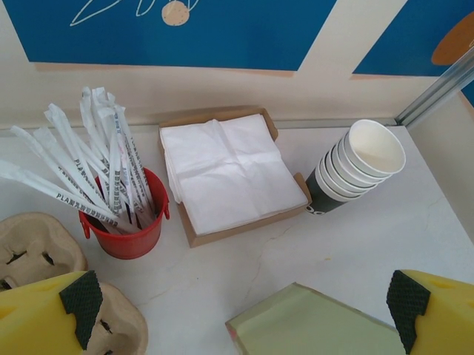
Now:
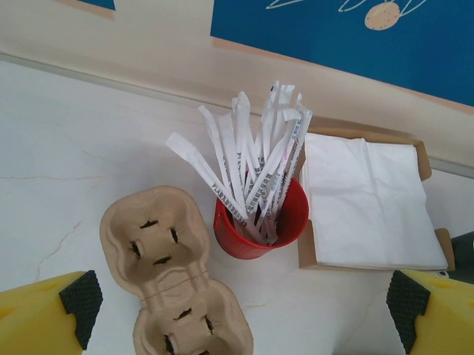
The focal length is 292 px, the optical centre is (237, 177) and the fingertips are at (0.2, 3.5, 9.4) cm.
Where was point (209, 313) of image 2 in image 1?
[101, 316]
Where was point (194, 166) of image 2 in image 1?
[25, 182]
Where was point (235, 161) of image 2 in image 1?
[74, 168]
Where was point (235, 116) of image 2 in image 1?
[55, 127]
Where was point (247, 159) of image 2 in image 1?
[90, 164]
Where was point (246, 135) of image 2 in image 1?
[75, 142]
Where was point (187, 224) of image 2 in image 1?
[53, 242]
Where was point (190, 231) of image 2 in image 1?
[59, 247]
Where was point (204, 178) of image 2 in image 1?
[43, 191]
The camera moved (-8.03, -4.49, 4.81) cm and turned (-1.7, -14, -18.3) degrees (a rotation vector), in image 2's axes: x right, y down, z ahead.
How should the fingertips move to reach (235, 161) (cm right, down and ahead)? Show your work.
Match in image 1: (74, 168)
Lens distortion: small
With the camera's turn undone = (74, 168) rotated by (1.7, 14, 18.3) degrees = (167, 125)
Shift in x = 167 - 235 = -68 px
Pixels from centre = 167 - 237 = -70 px
Depth = (focal length · move right - pixels from centre · move ahead) / shift = (292 · (-8.03) - (-70) · 4.81) / (-68) = (-2344.76 - (-336.7)) / (-68) = -2008.06 / (-68) = 29.5 cm
Right of the camera = (x - centre x) · depth / focal length = (235 - 237) · 29.5 / 292 = -0.2 cm
Down from the camera = (y - centre y) · depth / focal length = (161 - 177) · 29.5 / 292 = -1.6 cm
From the fingertips = (right, down, depth) - fingertips = (-0.2, -1.6, 29.5) - (0.2, 3.5, 9.4) = (-0.4, -5.1, 20.1) cm
Would the fingertips close on that exact spot? no
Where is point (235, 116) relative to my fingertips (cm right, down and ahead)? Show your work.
Match in image 1: (55, 127)
Lens distortion: small
With the camera's turn undone = (55, 127) rotated by (1.7, 14, 18.3) degrees = (163, 85)
Shift in x = 163 - 235 = -72 px
Pixels from centre = 163 - 237 = -74 px
Depth = (focal length · move right - pixels from centre · move ahead) / shift = (292 · (-8.03) - (-74) · 4.81) / (-72) = (-2344.76 - (-355.94)) / (-72) = -1988.82 / (-72) = 27.6 cm
Right of the camera = (x - centre x) · depth / focal length = (235 - 237) · 27.6 / 292 = -0.2 cm
Down from the camera = (y - centre y) · depth / focal length = (116 - 177) · 27.6 / 292 = -5.8 cm
From the fingertips = (right, down, depth) - fingertips = (-0.2, -5.8, 27.6) - (0.2, 3.5, 9.4) = (-0.4, -9.3, 18.2) cm
Would the fingertips close on that exact spot? no
